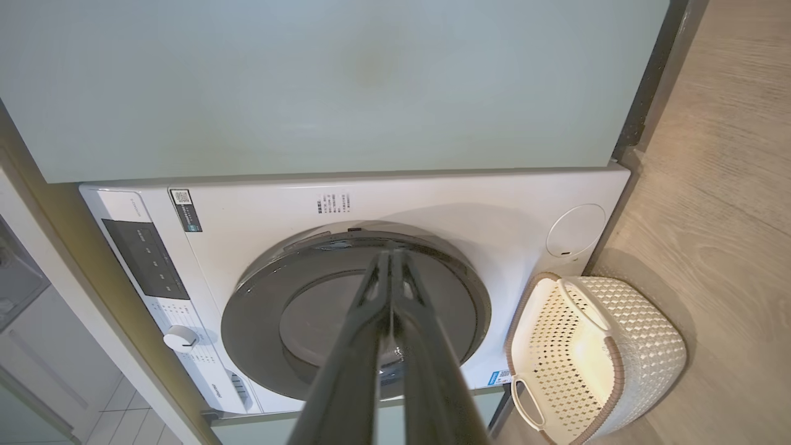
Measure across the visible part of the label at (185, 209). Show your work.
Physical span ≈ 6.0 cm
Endpoints: (178, 189), (193, 231)
Span in pixels = √((193 - 178)² + (231 - 189)²) = 45 px
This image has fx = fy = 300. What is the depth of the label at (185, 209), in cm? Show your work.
Distance from the camera = focal length · physical span / span in pixels = 300 · 6.0 / 45 = 40.0 cm
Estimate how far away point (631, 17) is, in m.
0.36
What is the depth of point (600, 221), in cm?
52.6
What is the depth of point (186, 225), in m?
0.40
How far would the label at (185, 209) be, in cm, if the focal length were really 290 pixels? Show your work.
Distance from the camera = focal length · physical span / span in pixels = 290 · 6.0 / 45 = 38.7 cm
